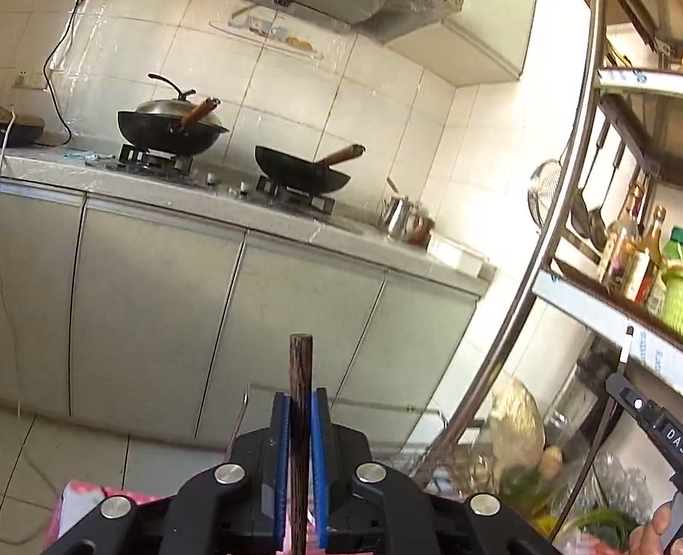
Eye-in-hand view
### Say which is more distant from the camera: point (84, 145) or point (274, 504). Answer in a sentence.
As for point (84, 145) and point (274, 504), the farther away is point (84, 145).

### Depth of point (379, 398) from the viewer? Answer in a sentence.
Point (379, 398) sits 1177mm from the camera.

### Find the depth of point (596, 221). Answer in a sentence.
In camera coordinates, point (596, 221) has a depth of 663mm.

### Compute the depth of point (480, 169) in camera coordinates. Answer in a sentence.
The distance between the lens and point (480, 169) is 1304mm.

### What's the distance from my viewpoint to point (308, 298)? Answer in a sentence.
In this image, the depth of point (308, 298) is roughly 961mm.

